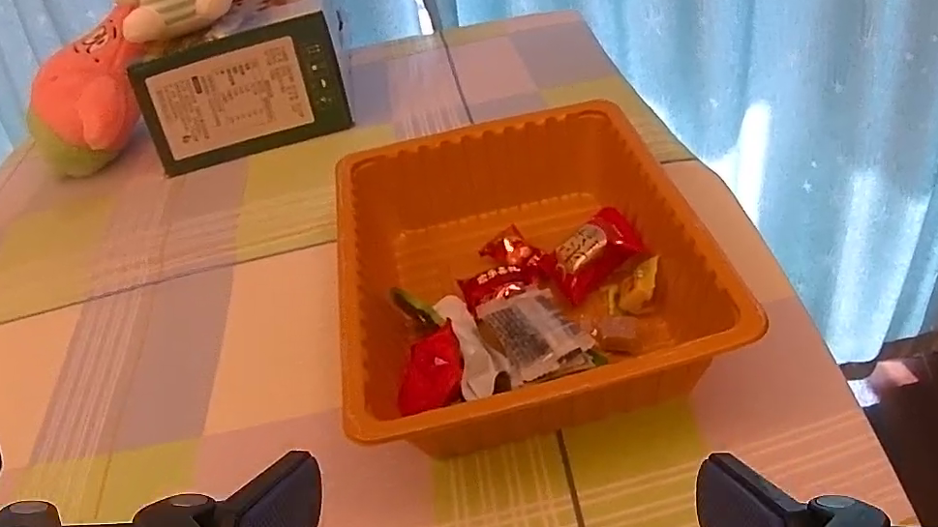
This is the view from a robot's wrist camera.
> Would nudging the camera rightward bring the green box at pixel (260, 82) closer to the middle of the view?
no
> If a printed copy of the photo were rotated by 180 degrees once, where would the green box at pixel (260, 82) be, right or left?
right
